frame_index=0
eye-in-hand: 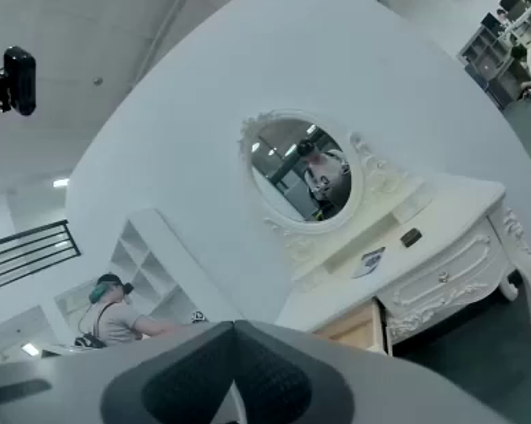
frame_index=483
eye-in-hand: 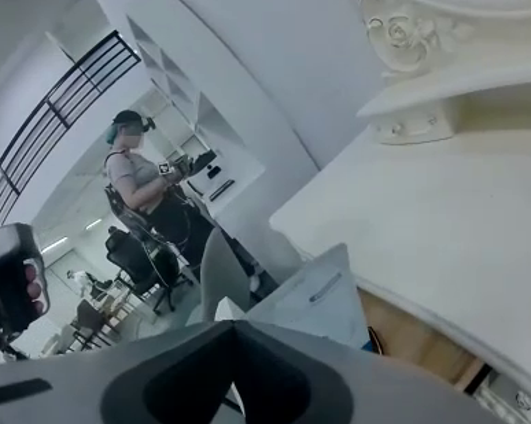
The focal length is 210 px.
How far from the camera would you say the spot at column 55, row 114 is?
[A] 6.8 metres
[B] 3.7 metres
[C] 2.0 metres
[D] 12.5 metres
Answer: C
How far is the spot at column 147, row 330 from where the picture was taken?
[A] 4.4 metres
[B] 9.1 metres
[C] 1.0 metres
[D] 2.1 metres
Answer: D
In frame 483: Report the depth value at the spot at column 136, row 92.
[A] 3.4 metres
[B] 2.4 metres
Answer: B
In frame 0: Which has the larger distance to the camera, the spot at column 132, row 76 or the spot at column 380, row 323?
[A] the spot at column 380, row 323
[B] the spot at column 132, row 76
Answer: B
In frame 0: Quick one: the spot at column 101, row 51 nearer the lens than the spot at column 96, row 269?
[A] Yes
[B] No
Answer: B
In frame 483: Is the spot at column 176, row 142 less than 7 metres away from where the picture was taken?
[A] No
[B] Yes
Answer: B
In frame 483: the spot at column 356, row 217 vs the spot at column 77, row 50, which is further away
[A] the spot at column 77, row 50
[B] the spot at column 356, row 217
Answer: A
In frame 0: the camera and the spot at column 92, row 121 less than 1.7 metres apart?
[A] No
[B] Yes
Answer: A
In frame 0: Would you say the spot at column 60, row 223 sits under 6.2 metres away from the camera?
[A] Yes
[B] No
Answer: A
